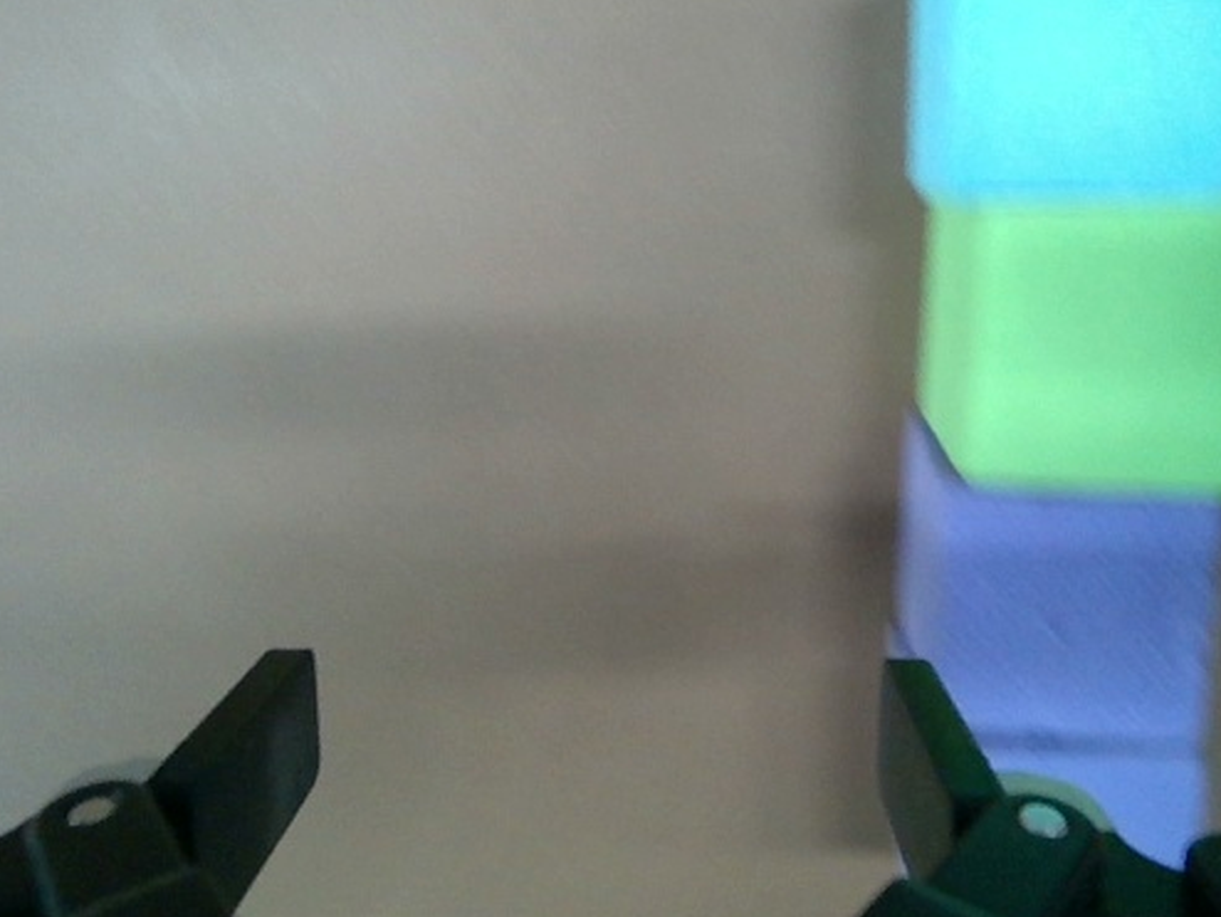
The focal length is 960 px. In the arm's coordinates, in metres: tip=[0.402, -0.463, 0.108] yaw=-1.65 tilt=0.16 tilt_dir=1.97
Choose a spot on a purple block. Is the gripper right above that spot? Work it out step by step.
Purple block: pixel (1061, 606)
Spot straight below the gripper: (680, 496)
Error right in the image ≈ 0.091 m
Error up in the image ≈ -0.004 m
Image right, in the arm's axes = (cos(yaw), sin(yaw)) = (cos(-1.65), sin(-1.65)) = (-0.079, -0.997)
Image up, in the arm's axes = (-sin(yaw), cos(yaw)) = (0.997, -0.079)
Move = error right * image right + error up * image up = 0.091 * (-0.079, -0.997) + (-0.004) * (0.997, -0.079) = (-0.011, -0.090) m
Target = tip + move = (0.402, -0.463) + (-0.011, -0.090) = (0.391, -0.553) m
Length of the move = sqrt((-0.011)^2 + (-0.090)^2) = 0.091 m
Lined up (within 0.02 m)? 0.091 >= 0.02, so no
